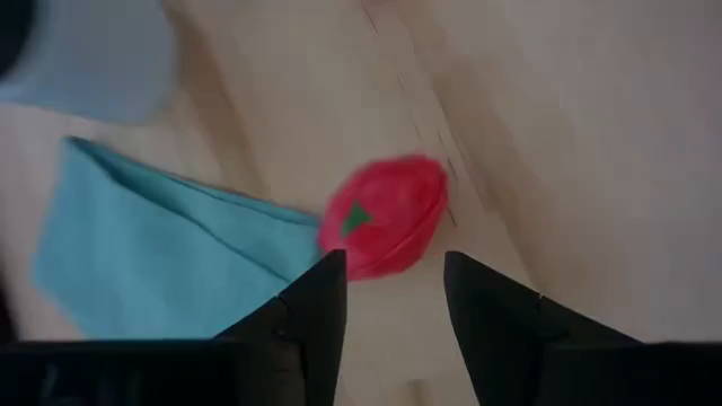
Between the blue cloth at (158, 248) and the surface at (590, 19), the one closer to the camera is the surface at (590, 19).
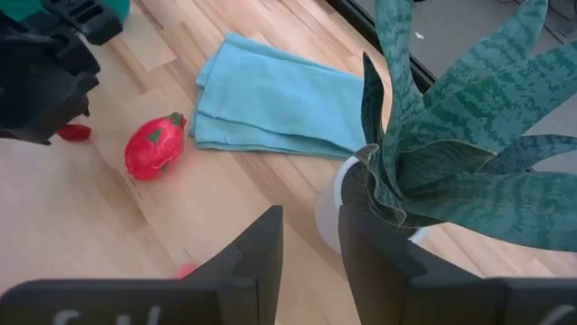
Between the surface at (175, 290) and the red dragon fruit at (155, 147), the one closer to the camera is the surface at (175, 290).
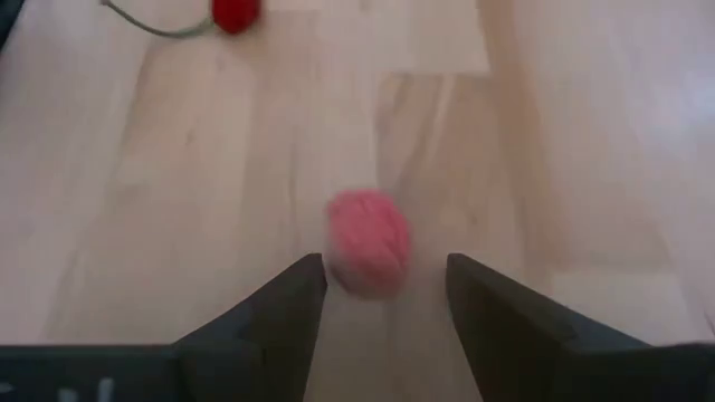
Between the surface at (58, 161) and the green stem at (177, 32), the one closer to the camera is the surface at (58, 161).
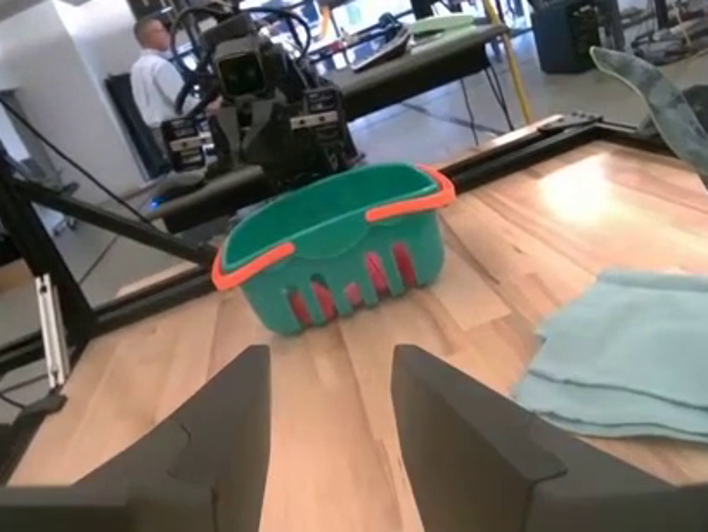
Between the tupperware at (343, 236) and the surface at (409, 28), the one closer to the camera is the tupperware at (343, 236).
